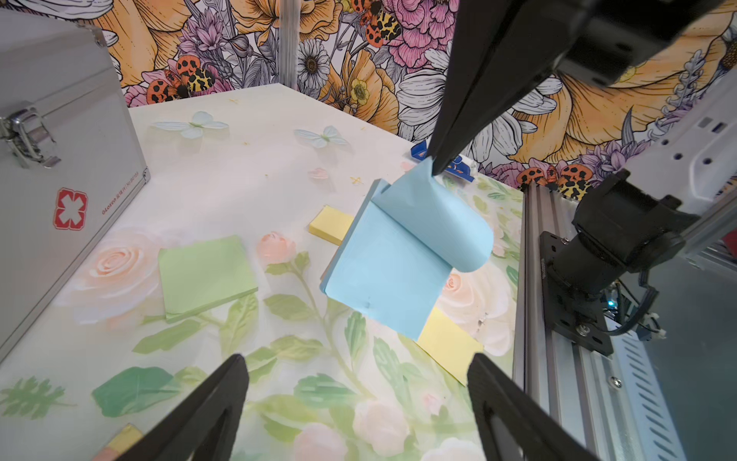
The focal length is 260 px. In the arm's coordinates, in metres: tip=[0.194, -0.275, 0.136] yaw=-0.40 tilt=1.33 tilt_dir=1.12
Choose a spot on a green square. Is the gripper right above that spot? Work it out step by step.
Green square: pixel (205, 272)
Spot straight below the gripper: (320, 452)
Gap right in the image ~ -0.133 m
Gap up in the image ~ 0.129 m
Image right, in the arm's axes = (cos(yaw), sin(yaw)) = (cos(-0.40), sin(-0.40)) = (0.921, -0.389)
Image up, in the arm's axes = (-sin(yaw), cos(yaw)) = (0.389, 0.921)
Move = gap right * image right + gap up * image up = -0.133 * (0.921, -0.389) + 0.129 * (0.389, 0.921) = (-0.072, 0.171) m
Target = tip + move = (0.194, -0.275) + (-0.072, 0.171) = (0.122, -0.104) m
Distance to move = sqrt((-0.072)**2 + 0.171**2) = 0.186 m
Lined up (within 0.02 m)? 0.186 >= 0.02, so no
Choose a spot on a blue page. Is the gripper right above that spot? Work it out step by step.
Blue page: pixel (385, 276)
Spot straight below the gripper: (320, 452)
Gap right in the image ~ 0.025 m
Gap up in the image ~ 0.072 m
Image right, in the arm's axes = (cos(yaw), sin(yaw)) = (cos(-0.40), sin(-0.40)) = (0.921, -0.389)
Image up, in the arm's axes = (-sin(yaw), cos(yaw)) = (0.389, 0.921)
Move = gap right * image right + gap up * image up = 0.025 * (0.921, -0.389) + 0.072 * (0.389, 0.921) = (0.051, 0.057) m
Target = tip + move = (0.194, -0.275) + (0.051, 0.057) = (0.245, -0.218) m
Distance to move = sqrt(0.051**2 + 0.057**2) = 0.076 m
Lined up (within 0.02 m)? 0.076 >= 0.02, so no
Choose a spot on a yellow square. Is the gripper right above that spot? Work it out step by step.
Yellow square: pixel (331, 224)
Spot straight below the gripper: (320, 452)
Gap right in the image ~ -0.012 m (measured in the arm's xy plane; from this camera angle, the point appears right of the landing spot)
Gap up in the image ~ 0.224 m
Image right, in the arm's axes = (cos(yaw), sin(yaw)) = (cos(-0.40), sin(-0.40)) = (0.921, -0.389)
Image up, in the arm's axes = (-sin(yaw), cos(yaw)) = (0.389, 0.921)
Move = gap right * image right + gap up * image up = -0.012 * (0.921, -0.389) + 0.224 * (0.389, 0.921) = (0.076, 0.211) m
Target = tip + move = (0.194, -0.275) + (0.076, 0.211) = (0.270, -0.064) m
Distance to move = sqrt(0.076**2 + 0.211**2) = 0.224 m
Lined up (within 0.02 m)? 0.224 >= 0.02, so no
